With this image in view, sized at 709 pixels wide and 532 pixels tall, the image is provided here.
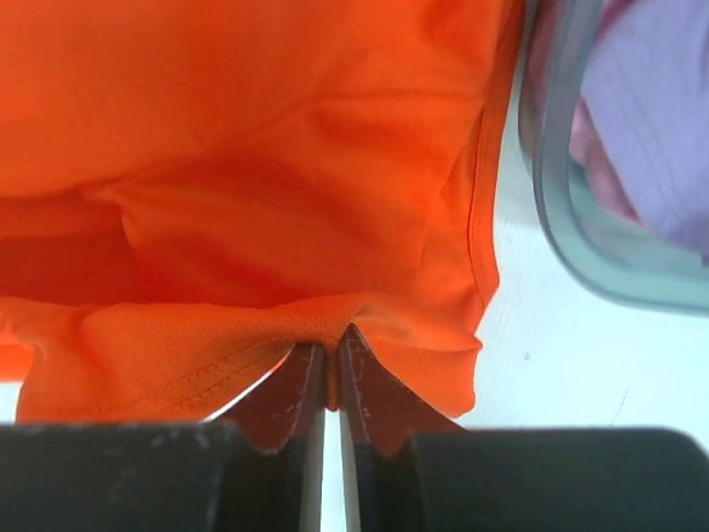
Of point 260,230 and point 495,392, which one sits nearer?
point 260,230

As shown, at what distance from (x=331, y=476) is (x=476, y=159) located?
0.691ft

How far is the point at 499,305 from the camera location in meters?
0.296

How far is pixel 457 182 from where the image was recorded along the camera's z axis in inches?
9.97

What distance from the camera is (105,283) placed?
0.747 feet

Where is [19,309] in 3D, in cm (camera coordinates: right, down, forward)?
(-14.7, 1.9, 21.3)

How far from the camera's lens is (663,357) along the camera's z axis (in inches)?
13.39

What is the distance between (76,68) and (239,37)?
0.223ft

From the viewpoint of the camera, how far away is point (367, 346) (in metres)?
0.121

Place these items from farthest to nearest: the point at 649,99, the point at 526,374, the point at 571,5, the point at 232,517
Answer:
1. the point at 526,374
2. the point at 649,99
3. the point at 571,5
4. the point at 232,517

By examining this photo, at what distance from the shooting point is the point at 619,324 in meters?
0.320

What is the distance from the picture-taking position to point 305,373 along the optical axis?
0.343ft

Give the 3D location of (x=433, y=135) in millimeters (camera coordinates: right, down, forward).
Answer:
(37, -61, 235)

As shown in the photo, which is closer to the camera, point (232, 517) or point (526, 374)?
point (232, 517)

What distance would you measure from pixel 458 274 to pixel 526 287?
5.1 cm

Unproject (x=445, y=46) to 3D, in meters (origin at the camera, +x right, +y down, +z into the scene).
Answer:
(0.039, -0.095, 0.220)

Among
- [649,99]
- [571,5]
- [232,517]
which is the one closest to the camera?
[232,517]

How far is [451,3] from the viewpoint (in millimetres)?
214

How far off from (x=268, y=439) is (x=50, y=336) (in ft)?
0.583

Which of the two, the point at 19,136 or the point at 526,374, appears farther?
the point at 526,374

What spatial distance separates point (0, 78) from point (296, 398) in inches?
7.81

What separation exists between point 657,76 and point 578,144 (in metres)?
0.037

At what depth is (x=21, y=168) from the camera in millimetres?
210
